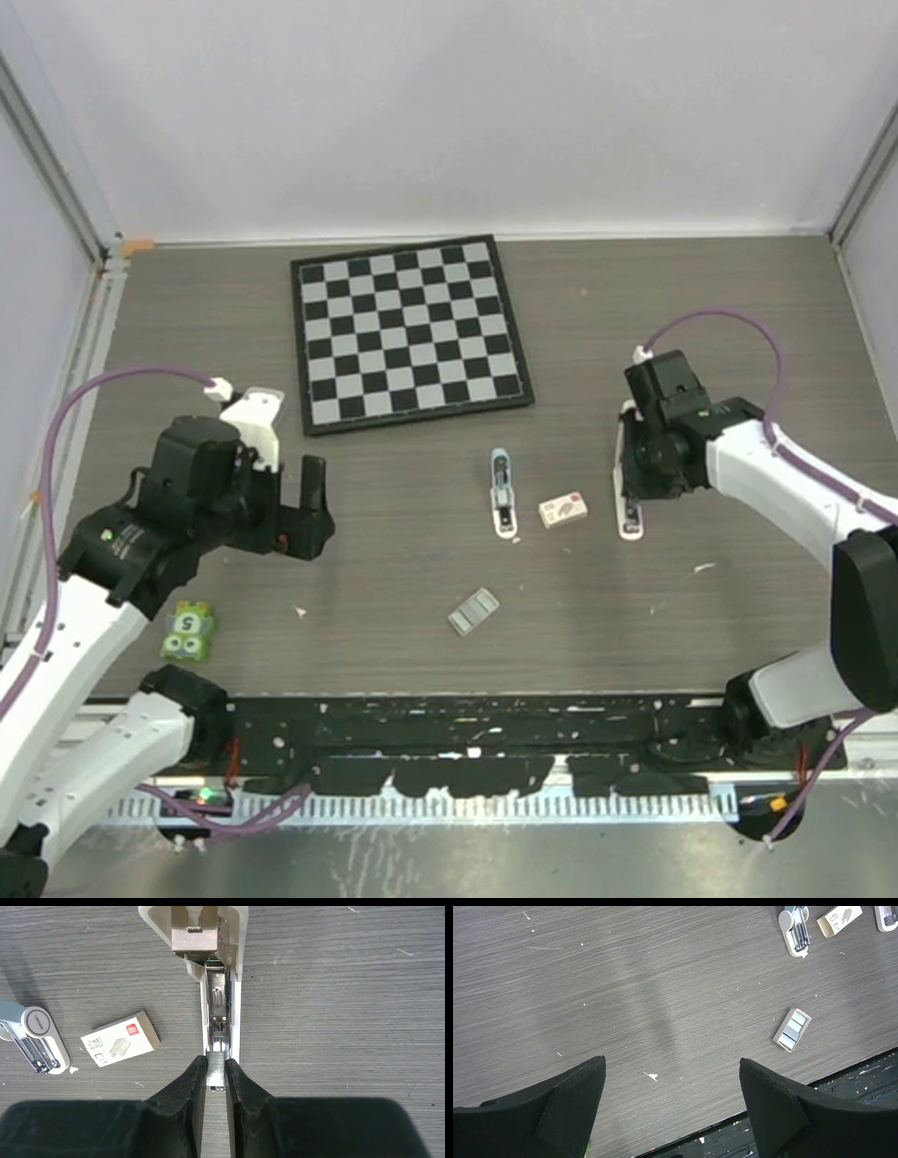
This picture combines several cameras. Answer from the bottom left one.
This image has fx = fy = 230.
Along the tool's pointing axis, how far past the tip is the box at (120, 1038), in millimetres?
30 millimetres
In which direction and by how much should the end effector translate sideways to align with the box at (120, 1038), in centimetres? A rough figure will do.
Left 8 centimetres
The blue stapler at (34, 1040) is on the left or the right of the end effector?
Left
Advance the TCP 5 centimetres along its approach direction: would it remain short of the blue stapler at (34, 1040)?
No
